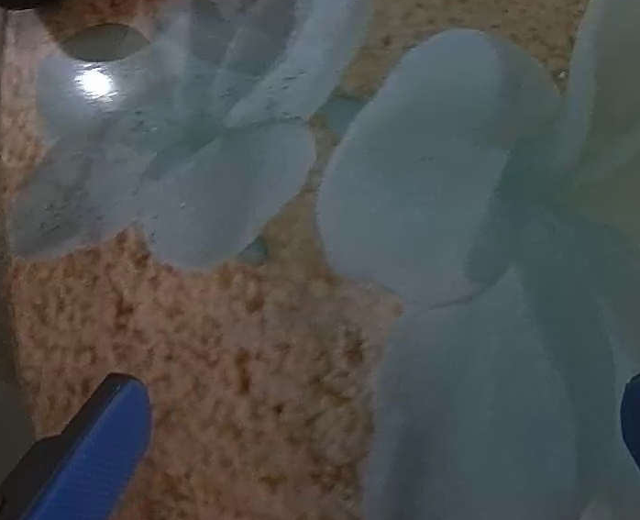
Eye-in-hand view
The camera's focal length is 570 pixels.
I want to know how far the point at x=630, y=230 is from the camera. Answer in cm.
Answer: 14.6 cm
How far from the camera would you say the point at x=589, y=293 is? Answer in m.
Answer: 0.148 m
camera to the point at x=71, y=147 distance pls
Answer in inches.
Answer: 8.9 in
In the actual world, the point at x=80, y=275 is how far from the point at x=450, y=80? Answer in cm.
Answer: 15.9 cm
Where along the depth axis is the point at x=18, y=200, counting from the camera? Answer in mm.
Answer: 234 mm
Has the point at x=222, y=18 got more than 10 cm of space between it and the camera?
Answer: Yes
